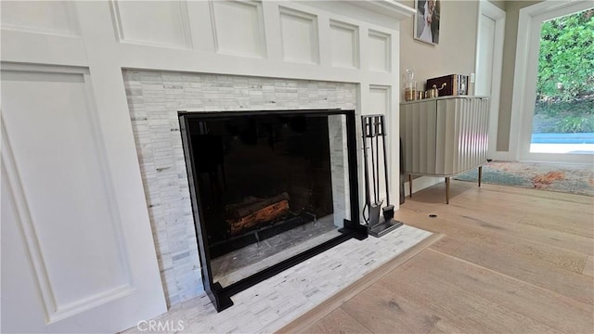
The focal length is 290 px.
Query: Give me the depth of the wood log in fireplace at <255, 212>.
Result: 1.60 m
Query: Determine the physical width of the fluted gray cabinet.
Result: 0.77 m
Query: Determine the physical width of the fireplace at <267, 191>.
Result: 1.11 m
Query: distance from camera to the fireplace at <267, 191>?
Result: 1.65 m
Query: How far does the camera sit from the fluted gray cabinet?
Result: 2.17 m
